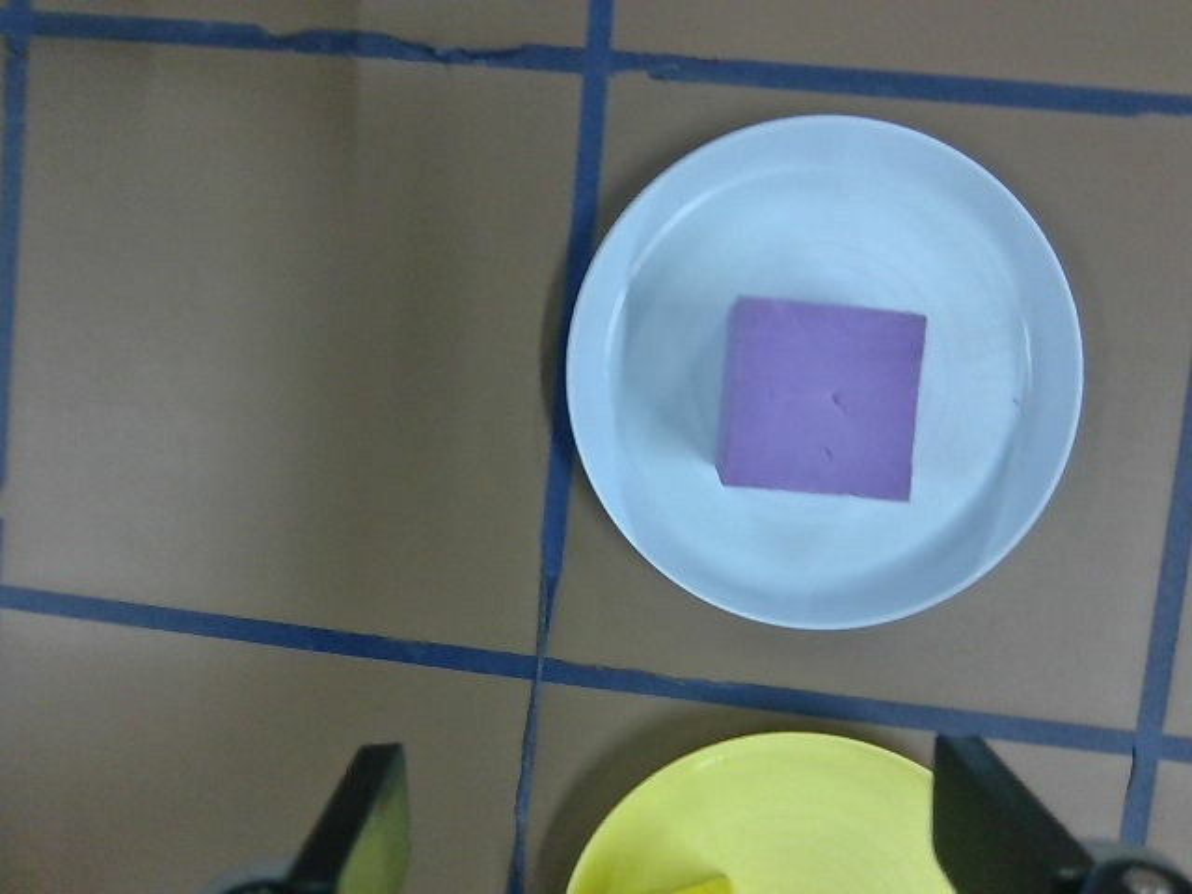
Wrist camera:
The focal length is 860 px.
> Is the pale blue round plate located at (x=986, y=503) or the purple foam cube located at (x=822, y=397) bigger in real life?
The pale blue round plate
> Determine whether the pale blue round plate located at (x=986, y=503) must move left or right to become horizontally centred in the image.
Left
> Should the purple foam cube located at (x=822, y=397) go left or right if it is to be horizontally centred in this photo?
Left
